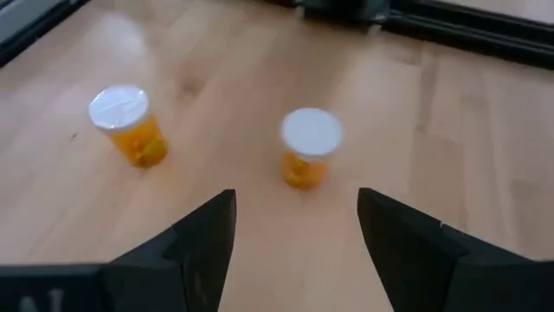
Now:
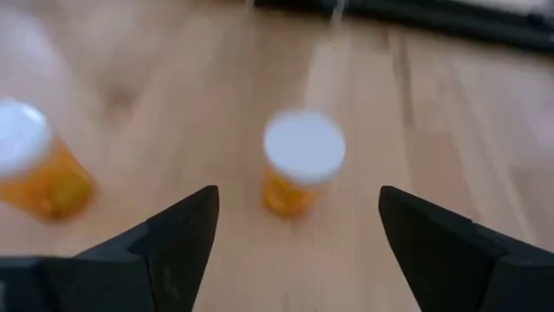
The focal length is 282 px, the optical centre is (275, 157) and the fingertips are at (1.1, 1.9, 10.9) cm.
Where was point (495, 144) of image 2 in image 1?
[503, 156]
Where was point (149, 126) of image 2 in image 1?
[209, 108]
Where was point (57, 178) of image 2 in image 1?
[147, 139]
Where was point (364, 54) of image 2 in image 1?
[394, 65]
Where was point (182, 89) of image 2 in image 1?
[236, 83]
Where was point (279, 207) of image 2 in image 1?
[292, 180]
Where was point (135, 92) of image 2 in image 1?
[202, 82]
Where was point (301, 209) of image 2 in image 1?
[308, 184]
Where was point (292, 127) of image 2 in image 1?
[303, 120]
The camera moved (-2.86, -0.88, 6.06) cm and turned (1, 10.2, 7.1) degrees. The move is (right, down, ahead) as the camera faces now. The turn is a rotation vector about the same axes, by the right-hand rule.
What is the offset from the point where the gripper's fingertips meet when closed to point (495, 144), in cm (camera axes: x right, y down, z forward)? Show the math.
Match in image 1: (503, 156)
Lens distortion: small
With the camera's turn undone = (503, 156) rotated by (-1, -10.2, -7.1) degrees = (428, 139)
Shift in x = 428 − 495 = -67 px
Pixels from centre = 428 − 275 = 153 px
Depth = (focal length × move right − pixels from centre × move ahead) ÷ shift = (282 × (-2.86) − 153 × 6.06) ÷ (-67) = (-806.52 − 927.18) ÷ (-67) = -1733.7 ÷ (-67) = 25.9 cm
Right of the camera ≈ 20.5 cm
Down from the camera ≈ -1.2 cm
From the fingertips = (right, down, depth) − fingertips = (20.5, -1.2, 25.9) − (1.1, 1.9, 10.9) = (19.4, -3.1, 15.0) cm
Between the fingers? no
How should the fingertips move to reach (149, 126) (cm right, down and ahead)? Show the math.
Match in image 1: (209, 108)
Lens distortion: small
With the camera's turn undone = (209, 108) rotated by (-1, -10.2, -7.1) degrees = (148, 122)
Shift in y = 122 − 126 = -4 px, too small to triangulate
Estimated depth ≈ 22.5 cm
Right of the camera ≈ -10.2 cm
Down from the camera ≈ -2.4 cm
From the fingertips = (right, down, depth) − fingertips = (-10.2, -2.4, 22.5) − (1.1, 1.9, 10.9) = (-11.3, -4.3, 11.6) cm
Between the fingers? no
